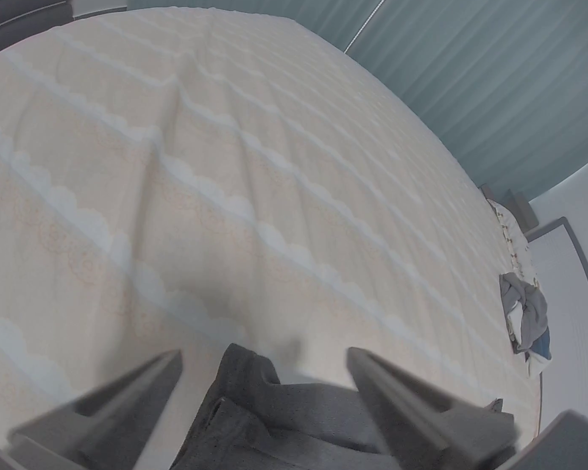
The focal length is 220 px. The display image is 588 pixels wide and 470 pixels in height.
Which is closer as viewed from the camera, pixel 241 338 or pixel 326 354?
pixel 241 338

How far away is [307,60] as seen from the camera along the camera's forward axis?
0.44 metres

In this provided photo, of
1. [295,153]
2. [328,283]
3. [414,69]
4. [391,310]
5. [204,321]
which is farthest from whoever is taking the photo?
[414,69]

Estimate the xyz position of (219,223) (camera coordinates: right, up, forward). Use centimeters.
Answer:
(-4.9, 0.8, 14.0)

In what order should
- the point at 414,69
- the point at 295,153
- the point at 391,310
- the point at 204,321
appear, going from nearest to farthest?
the point at 204,321 → the point at 391,310 → the point at 295,153 → the point at 414,69

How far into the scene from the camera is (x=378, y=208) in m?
0.26

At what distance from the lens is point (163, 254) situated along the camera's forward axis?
0.11m

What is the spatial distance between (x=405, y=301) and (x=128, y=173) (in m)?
0.27

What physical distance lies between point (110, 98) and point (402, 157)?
0.47m

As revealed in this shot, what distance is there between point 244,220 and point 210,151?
6.7 cm

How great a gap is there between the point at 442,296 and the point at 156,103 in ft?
1.30

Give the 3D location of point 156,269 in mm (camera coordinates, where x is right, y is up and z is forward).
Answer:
(-76, -19, 106)

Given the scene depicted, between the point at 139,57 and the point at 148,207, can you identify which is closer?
the point at 148,207

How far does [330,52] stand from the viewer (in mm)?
670

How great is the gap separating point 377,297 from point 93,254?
218 mm

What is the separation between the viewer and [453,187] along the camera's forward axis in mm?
598

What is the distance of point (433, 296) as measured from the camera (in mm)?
251

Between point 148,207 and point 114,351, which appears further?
point 148,207

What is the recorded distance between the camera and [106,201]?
10.4 centimetres

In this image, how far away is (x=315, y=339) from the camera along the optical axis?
0.464ft

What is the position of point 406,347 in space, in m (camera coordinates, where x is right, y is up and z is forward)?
(0.111, -0.105, 0.187)

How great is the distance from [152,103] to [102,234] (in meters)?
0.14

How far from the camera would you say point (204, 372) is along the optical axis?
96 millimetres
